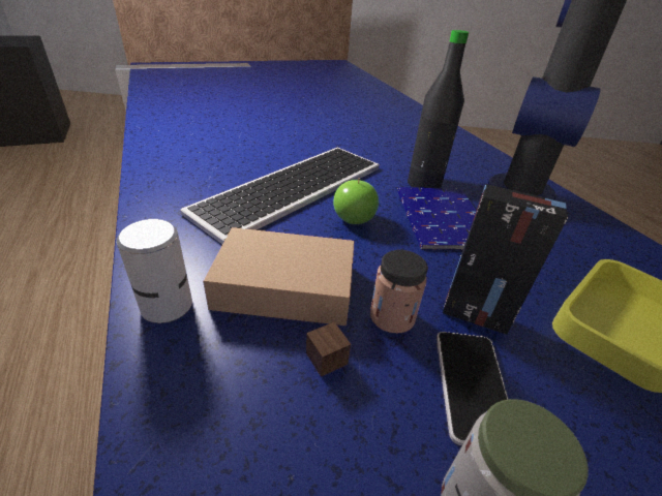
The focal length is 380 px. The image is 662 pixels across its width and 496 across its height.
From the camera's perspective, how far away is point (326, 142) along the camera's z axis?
1015 mm

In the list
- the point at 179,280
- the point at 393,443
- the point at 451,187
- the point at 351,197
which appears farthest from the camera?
the point at 451,187

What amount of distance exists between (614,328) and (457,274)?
0.25m

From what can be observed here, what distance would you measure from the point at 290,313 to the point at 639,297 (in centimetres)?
54.0

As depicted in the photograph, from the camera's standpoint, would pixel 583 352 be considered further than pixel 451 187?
No

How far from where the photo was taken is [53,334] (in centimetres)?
119.6

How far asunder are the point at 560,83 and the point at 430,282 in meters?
0.42

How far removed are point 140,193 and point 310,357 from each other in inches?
20.02

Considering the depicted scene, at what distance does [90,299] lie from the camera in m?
1.32

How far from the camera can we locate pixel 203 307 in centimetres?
52.4

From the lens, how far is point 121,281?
553 mm

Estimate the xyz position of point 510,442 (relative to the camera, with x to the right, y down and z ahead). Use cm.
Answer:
(12.9, 14.0, 27.6)

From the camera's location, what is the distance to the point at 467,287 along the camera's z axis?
1.652ft

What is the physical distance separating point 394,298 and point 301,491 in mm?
224

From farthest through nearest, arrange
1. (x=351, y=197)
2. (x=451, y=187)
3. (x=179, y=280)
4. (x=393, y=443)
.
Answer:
(x=451, y=187) → (x=351, y=197) → (x=179, y=280) → (x=393, y=443)

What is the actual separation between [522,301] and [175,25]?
1647 mm

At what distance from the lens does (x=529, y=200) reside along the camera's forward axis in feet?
1.41

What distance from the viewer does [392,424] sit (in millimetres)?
409

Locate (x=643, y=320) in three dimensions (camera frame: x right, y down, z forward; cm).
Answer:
(45.1, 10.5, 55.4)

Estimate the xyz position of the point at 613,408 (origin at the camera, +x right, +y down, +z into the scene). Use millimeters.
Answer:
(325, 185, 441)

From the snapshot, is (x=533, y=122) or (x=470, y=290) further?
(x=533, y=122)

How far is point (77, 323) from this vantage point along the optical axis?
1.23m

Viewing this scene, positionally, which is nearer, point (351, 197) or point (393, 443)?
point (393, 443)
